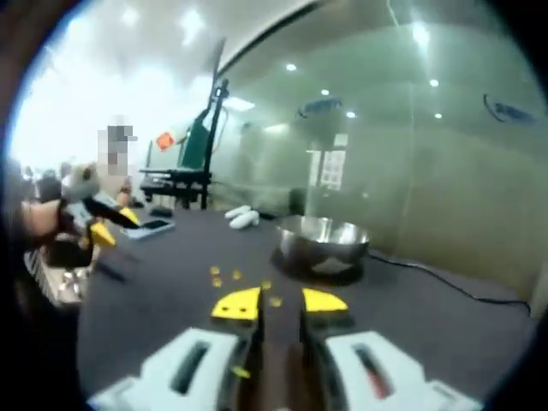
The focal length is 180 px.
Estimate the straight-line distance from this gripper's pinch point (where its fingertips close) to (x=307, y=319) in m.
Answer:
0.053

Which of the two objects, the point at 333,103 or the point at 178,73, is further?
the point at 178,73

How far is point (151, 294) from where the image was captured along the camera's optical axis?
0.583 ft

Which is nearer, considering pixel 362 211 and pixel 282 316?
pixel 282 316

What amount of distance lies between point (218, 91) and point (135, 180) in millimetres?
3546

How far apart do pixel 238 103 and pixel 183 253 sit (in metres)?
1.363

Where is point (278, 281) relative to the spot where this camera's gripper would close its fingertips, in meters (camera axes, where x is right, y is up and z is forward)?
(-0.017, -0.075, 0.167)

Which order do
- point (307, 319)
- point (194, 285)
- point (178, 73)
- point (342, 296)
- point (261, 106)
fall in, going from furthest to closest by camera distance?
point (178, 73), point (261, 106), point (342, 296), point (194, 285), point (307, 319)

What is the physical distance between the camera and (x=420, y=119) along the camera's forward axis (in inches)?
15.20

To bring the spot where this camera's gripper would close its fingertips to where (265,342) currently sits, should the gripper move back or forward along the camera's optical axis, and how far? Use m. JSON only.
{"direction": "forward", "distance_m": 0.025}

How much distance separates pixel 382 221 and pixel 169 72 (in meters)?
4.546

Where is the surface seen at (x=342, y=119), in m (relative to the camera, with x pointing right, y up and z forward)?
(0.239, 0.341, 0.617)

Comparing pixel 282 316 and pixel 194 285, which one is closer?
pixel 282 316

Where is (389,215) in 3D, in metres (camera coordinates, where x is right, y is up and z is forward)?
(0.342, -0.028, 0.501)

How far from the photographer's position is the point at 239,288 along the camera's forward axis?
0.253 metres

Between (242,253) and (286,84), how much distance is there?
0.935 meters

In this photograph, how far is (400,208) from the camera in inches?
18.48

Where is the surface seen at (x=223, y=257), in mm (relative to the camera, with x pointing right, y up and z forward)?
(-121, -106, 353)

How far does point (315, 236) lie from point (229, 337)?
1.252 ft

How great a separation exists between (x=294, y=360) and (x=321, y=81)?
0.931 m

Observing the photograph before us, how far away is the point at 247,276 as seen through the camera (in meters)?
0.293

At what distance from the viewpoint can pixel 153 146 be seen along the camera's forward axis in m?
3.090

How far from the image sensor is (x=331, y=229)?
1.387 feet

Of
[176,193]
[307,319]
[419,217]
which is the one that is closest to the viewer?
[307,319]

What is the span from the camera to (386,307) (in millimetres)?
221

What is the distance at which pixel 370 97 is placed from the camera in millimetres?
515

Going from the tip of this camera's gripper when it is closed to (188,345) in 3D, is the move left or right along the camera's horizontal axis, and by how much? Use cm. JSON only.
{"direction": "left", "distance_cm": 4.6}
